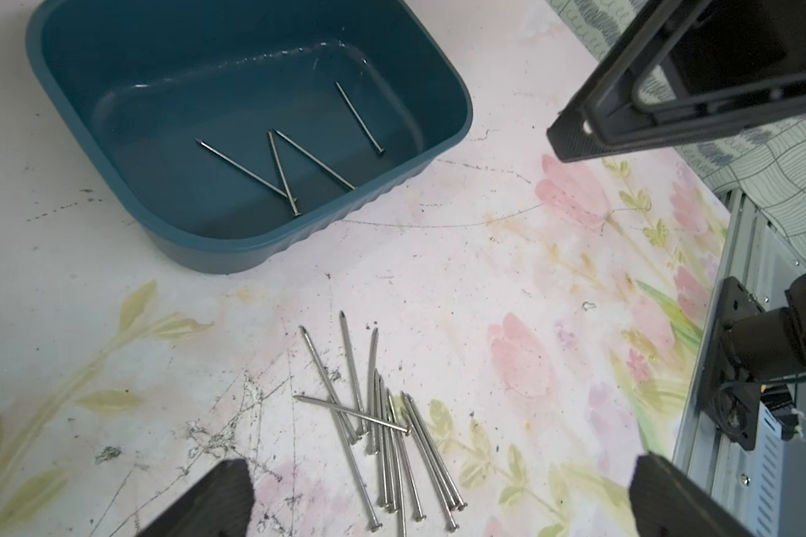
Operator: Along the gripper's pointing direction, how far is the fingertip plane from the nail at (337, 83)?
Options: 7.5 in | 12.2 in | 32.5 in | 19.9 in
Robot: 12.2 in
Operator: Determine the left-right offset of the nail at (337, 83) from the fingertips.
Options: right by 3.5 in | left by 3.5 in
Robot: left by 3.5 in
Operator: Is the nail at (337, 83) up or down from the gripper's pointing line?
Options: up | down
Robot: up
